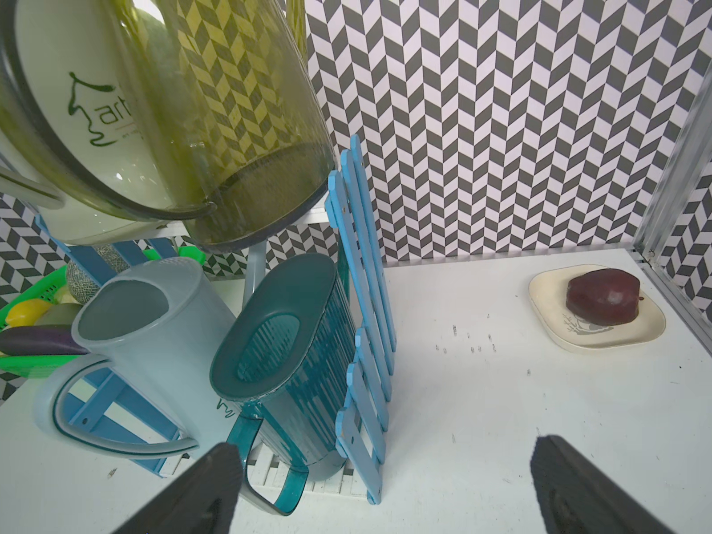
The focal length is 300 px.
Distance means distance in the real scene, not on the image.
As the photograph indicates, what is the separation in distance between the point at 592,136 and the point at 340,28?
0.398 metres

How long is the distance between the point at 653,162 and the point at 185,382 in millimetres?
691

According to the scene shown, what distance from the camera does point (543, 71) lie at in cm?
41.6

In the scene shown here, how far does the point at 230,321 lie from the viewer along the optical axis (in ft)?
0.969

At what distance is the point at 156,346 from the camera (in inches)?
9.52

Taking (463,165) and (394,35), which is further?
(463,165)

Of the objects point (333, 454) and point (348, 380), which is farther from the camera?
point (333, 454)

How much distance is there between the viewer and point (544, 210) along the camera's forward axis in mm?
535

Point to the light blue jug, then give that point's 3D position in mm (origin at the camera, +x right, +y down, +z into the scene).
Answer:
(155, 342), at (-162, 57, 240)

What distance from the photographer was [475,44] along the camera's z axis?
0.409 meters

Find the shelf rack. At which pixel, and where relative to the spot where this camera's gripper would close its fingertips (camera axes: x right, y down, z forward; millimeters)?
(366, 300), offset (10, -22, 202)

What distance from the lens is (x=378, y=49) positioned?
1.397 feet

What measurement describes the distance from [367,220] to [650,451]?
380 millimetres

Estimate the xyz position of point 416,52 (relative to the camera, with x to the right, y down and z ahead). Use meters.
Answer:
(0.084, -0.278, 0.423)

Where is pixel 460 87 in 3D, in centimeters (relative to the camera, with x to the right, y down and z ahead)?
(15.2, -24.2, 44.1)

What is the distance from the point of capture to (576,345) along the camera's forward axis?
400mm

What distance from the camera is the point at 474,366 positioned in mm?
420

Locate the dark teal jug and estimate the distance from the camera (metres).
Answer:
[299,360], 0.234 metres

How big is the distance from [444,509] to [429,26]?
543 mm

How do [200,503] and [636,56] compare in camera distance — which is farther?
[636,56]
